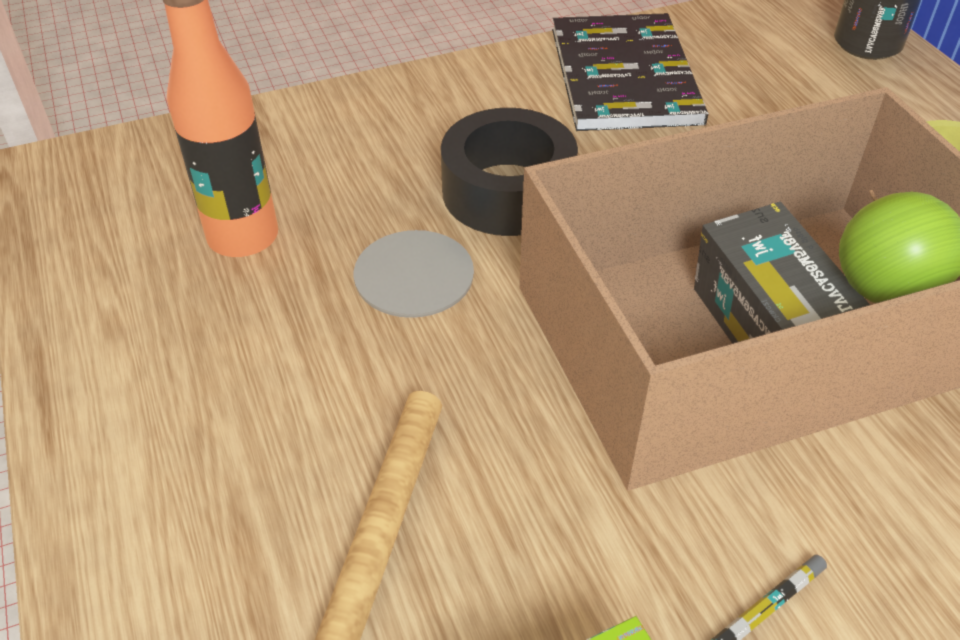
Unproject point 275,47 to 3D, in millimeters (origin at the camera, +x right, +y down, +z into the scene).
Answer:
(-504, -671, 2375)

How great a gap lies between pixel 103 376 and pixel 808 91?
700 millimetres

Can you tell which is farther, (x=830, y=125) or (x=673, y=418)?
(x=830, y=125)

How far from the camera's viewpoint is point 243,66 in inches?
91.25

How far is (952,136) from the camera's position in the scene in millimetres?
878

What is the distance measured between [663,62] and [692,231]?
0.259m

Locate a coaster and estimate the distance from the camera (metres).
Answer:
(413,273), 0.770 metres

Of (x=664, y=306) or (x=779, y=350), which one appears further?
(x=664, y=306)

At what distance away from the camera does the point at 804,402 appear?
2.075ft

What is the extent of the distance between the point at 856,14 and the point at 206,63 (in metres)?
0.648

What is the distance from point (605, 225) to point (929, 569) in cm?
32.4

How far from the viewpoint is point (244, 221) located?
76.5 cm

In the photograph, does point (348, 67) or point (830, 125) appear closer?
point (830, 125)

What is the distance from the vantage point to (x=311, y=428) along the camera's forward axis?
67.2 centimetres

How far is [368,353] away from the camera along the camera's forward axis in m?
0.718

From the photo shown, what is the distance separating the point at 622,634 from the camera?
1.609 ft

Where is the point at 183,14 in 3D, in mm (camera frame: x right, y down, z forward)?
(-199, -205, 647)

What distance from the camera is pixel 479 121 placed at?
836 mm
